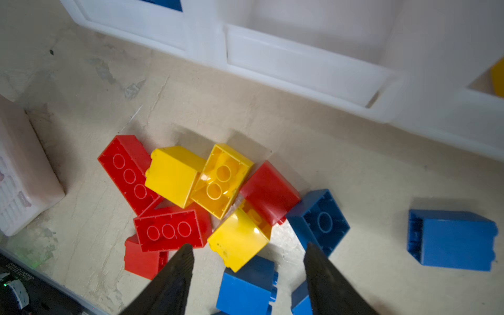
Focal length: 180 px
Prompt: Can you tell me how I should move the hand, sideways, vertically and forward or back, to get to the yellow lego at (172, 175) in centimeters?
Response: left by 5.9 cm, up by 1.1 cm and forward by 5.8 cm

Prompt: Can you tell me how I should move the hand, sideways, vertically and forward or back, to get to the red lego at (125, 160) in centimeters?
Response: left by 11.0 cm, up by 1.2 cm and forward by 8.1 cm

Prompt: Give the horizontal offset in the image from the fingertips to the stray blue brick at (450, 237). (Unit: centimeters)
Response: right by 13.4 cm

Prompt: How far does the TCP still need to travel forward to reach the level of the stray blue brick at (450, 237) in centimeters?
Response: 1.9 cm

